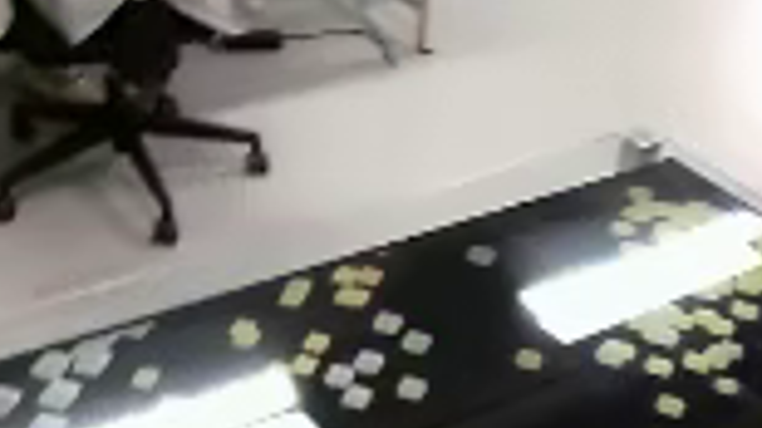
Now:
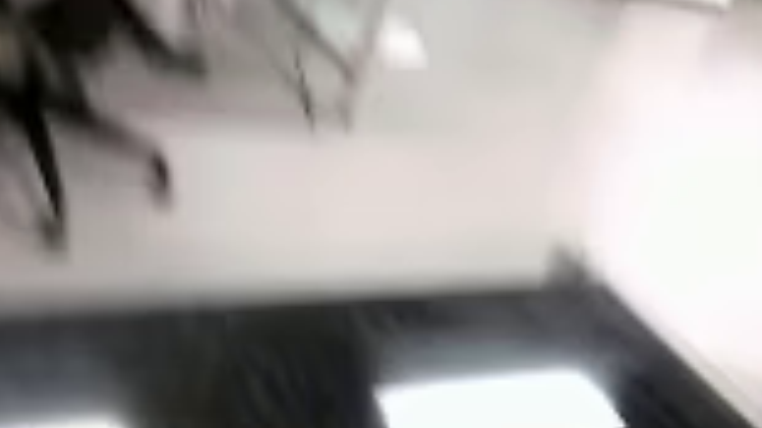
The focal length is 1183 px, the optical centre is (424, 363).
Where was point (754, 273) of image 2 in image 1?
out of view
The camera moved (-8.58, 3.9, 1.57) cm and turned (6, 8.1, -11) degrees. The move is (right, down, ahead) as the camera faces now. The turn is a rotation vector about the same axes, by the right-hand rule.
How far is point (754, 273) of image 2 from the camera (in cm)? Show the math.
In image 1: out of view, so can't triangulate
Depth by eye ≈ 263.3 cm
